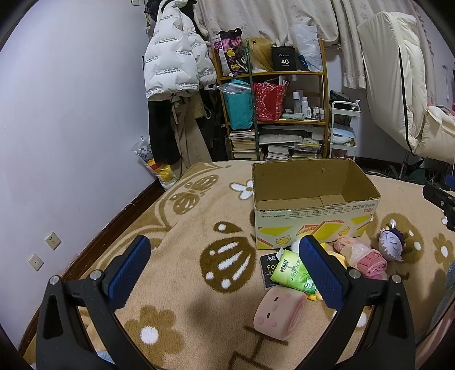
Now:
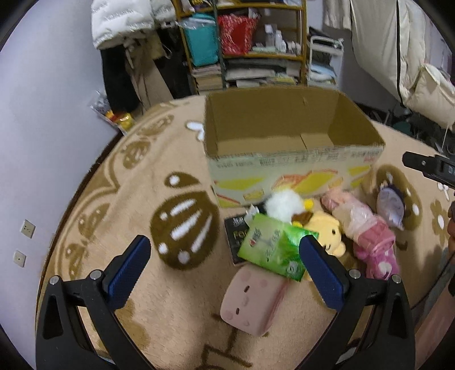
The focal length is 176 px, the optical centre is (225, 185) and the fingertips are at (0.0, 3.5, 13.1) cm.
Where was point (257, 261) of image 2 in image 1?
[284, 281]
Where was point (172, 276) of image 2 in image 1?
[214, 297]
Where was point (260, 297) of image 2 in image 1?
[285, 305]
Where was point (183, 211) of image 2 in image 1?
[228, 250]
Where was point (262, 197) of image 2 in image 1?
[289, 242]
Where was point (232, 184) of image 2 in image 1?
[269, 230]
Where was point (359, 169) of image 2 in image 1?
[361, 218]
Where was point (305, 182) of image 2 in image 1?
[320, 230]
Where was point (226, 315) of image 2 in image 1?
[258, 320]
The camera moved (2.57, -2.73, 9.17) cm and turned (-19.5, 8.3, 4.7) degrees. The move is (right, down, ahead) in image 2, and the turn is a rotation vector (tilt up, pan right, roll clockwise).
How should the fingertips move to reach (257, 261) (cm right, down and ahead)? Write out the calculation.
Same point in image 1: (284, 281)
Lens distortion: too large to triangulate
Estimated depth ≈ 16.4 cm
Right of the camera ≈ 3.3 cm
Down from the camera ≈ 7.7 cm
From the fingertips = (right, down, depth) - fingertips = (3.3, 7.7, 16.4) - (0.0, 3.5, 13.1) = (3.3, 4.2, 3.3) cm
If I closed now, would that point be between the fingertips? no
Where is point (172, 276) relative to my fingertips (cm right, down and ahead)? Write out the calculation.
Same point in image 1: (214, 297)
Lens distortion: too large to triangulate
Estimated depth ≈ 21.0 cm
Right of the camera ≈ -7.2 cm
Down from the camera ≈ 12.4 cm
From the fingertips = (right, down, depth) - fingertips = (-7.2, 12.4, 21.0) - (0.0, 3.5, 13.1) = (-7.2, 8.9, 7.9) cm
If I closed now, would that point be between the fingertips? no
